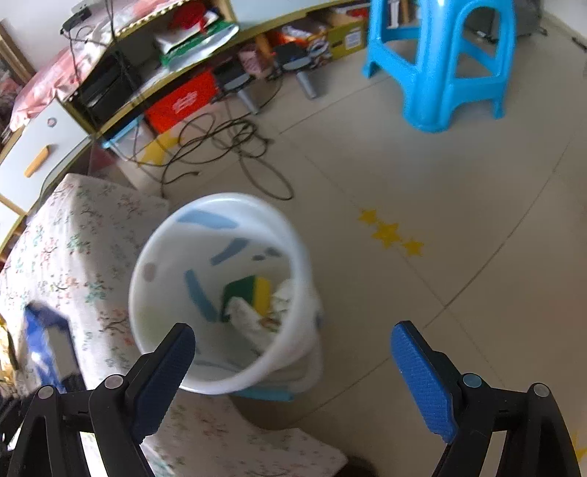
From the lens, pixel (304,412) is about 40 centimeters away.
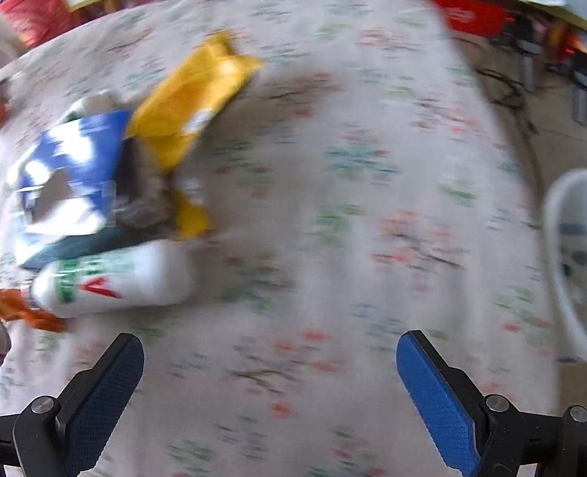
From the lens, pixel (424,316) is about 16 centimeters away.
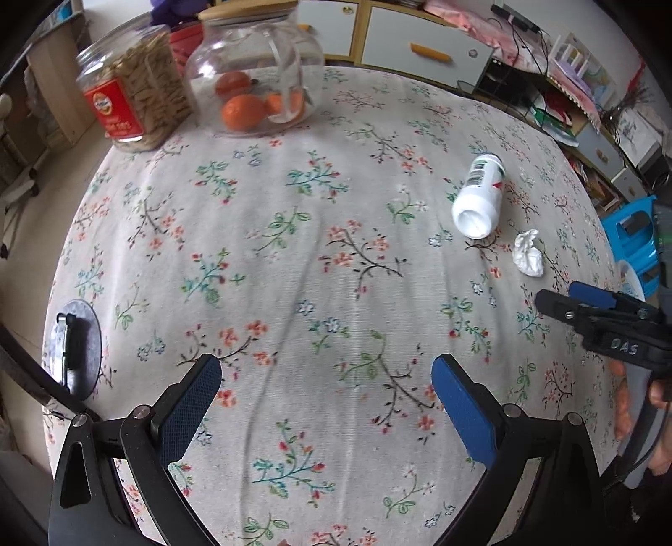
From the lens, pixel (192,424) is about 7 centimeters away.
